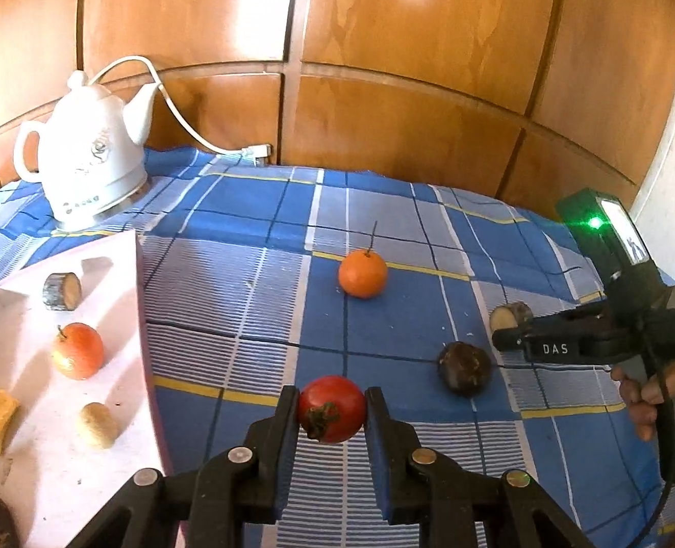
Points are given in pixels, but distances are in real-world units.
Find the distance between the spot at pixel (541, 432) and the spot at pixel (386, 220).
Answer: 282 mm
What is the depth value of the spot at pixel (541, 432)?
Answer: 183 mm
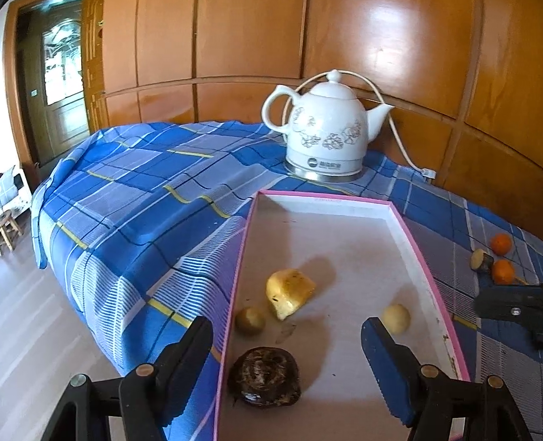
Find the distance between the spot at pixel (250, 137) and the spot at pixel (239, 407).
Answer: 585 mm
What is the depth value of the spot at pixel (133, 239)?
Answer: 281 mm
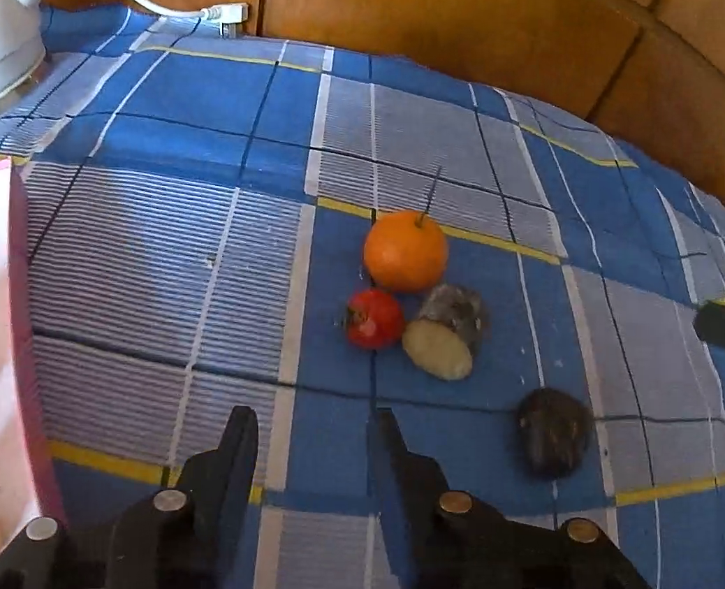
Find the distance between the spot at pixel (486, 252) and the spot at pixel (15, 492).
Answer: 269 mm
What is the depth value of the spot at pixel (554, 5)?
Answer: 333 mm
